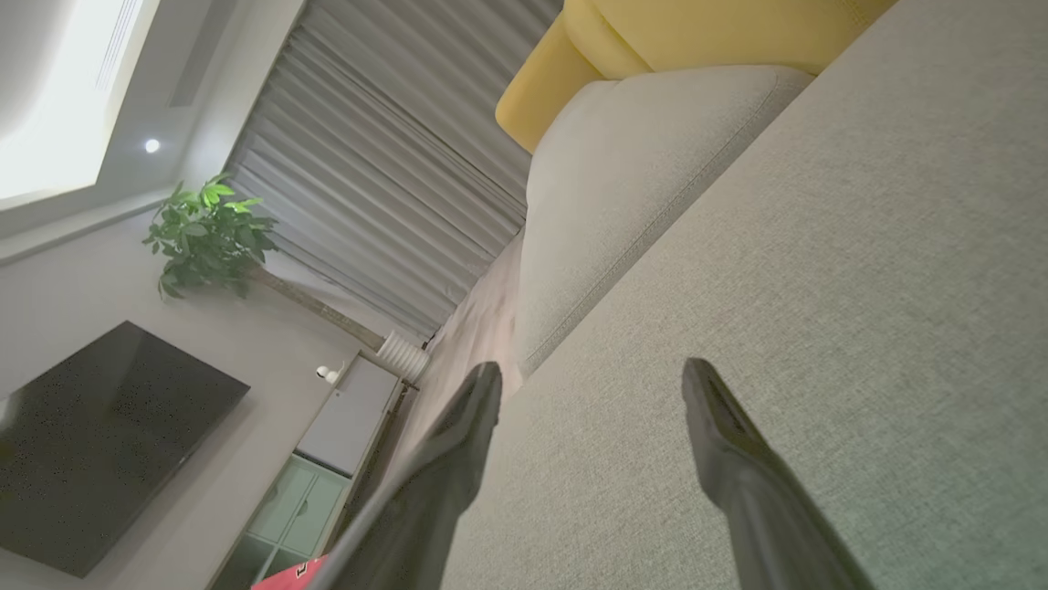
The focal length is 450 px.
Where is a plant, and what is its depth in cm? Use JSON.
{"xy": [205, 234], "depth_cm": 285.4}
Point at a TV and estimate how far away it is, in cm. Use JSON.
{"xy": [101, 439], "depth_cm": 193.5}
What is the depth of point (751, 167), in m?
0.351
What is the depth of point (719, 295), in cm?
27.0
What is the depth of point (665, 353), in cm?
27.6
